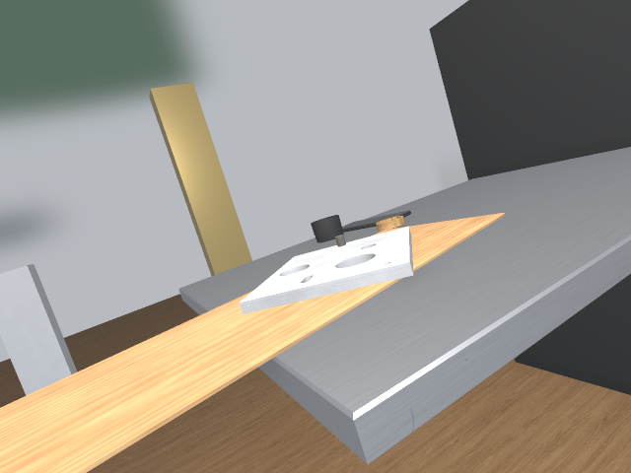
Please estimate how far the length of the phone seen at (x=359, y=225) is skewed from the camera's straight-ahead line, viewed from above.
Approx. 45°

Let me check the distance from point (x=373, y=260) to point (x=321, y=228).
Approx. 15 in

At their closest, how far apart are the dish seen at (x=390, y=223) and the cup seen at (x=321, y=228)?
Approx. 4 in

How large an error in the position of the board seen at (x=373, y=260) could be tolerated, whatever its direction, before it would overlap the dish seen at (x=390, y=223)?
Approx. 4 in

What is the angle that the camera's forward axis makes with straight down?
Approx. 83°

